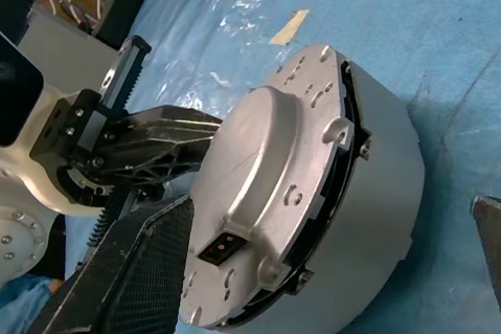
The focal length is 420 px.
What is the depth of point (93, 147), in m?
0.193
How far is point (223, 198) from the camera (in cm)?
11.7
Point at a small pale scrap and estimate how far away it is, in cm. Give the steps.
Position in the image: (281, 39)
Edge pixels: (276, 44), (307, 9)
Size in pixels = sqrt((307 - 276)**2 + (44 - 9)**2) = 47 px
True size ~ 2.8 cm
Depth = focal length * true size / size in pixels = 420 * 2.8 / 47 = 25.0 cm
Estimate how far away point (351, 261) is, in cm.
9.8
